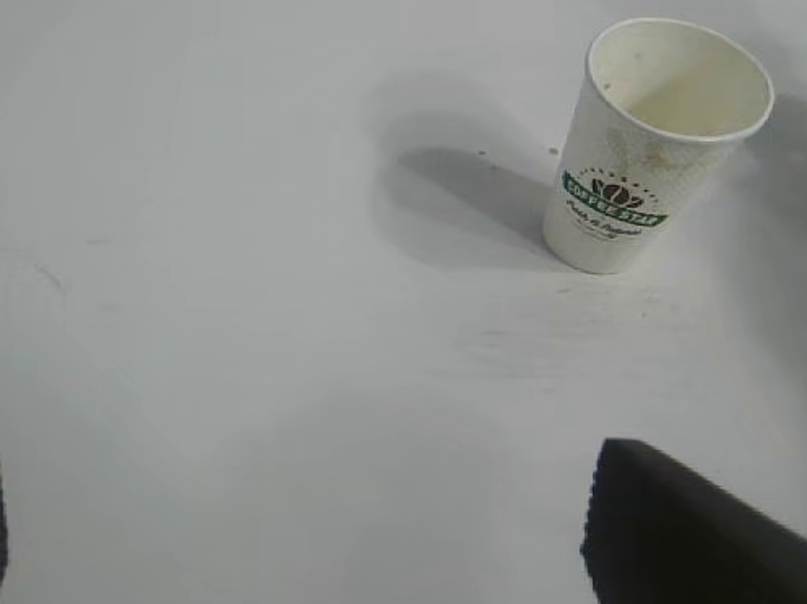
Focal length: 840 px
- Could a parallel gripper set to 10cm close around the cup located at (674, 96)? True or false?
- True
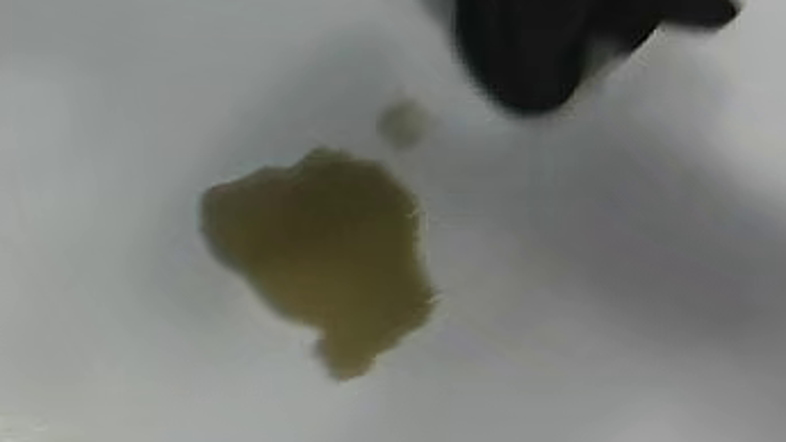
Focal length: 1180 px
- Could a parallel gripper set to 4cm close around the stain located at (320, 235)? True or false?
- False
